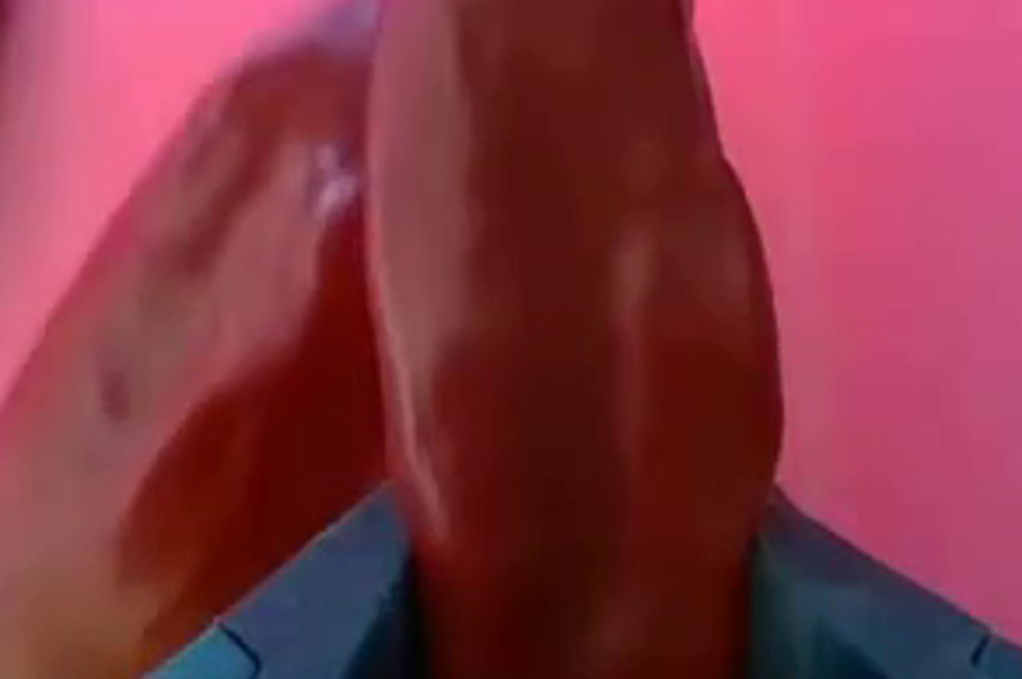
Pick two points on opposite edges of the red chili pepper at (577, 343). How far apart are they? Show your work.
Real size ~ 3.0 cm
Edge pixels: (383, 363), (773, 323)
Apparent size = sqrt((773 - 383)**2 + (363 - 323)**2) = 392 px
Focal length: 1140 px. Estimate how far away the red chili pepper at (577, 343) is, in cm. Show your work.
Depth = focal length * real size / apparent size = 1140 * 3.0 / 392 = 8.7 cm
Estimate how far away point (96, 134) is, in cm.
17.8
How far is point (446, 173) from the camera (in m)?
0.083
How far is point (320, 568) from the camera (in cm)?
8.2
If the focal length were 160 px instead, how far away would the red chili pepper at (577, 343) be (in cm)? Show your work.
Depth = focal length * real size / apparent size = 160 * 3.0 / 392 = 1.2 cm
